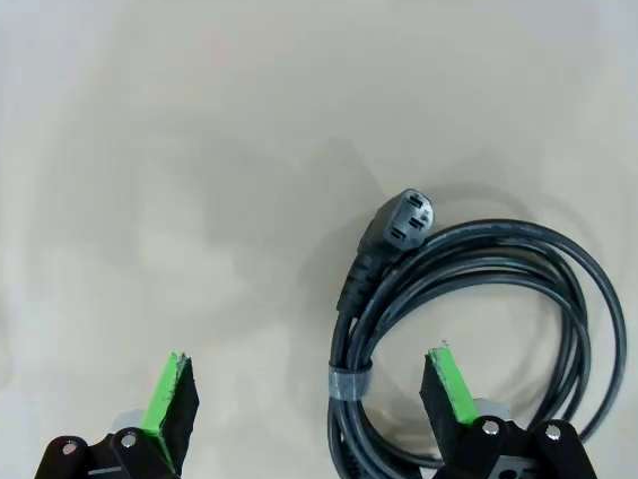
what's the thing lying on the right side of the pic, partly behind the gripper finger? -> It's a coiled black power cable.
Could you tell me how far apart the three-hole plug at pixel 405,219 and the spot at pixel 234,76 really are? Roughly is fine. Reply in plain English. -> My estimate is 10 centimetres.
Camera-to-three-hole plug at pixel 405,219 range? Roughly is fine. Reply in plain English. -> Roughly 15 centimetres from the viewpoint.
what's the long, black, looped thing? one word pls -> Cable
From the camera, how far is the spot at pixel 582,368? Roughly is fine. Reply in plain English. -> I'd say 19 centimetres.
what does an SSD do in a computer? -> An SSD stores files and programs on flash memory, even when the power is off.
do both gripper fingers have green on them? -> Yes, both fingers have green on them.
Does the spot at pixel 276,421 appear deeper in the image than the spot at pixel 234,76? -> yep
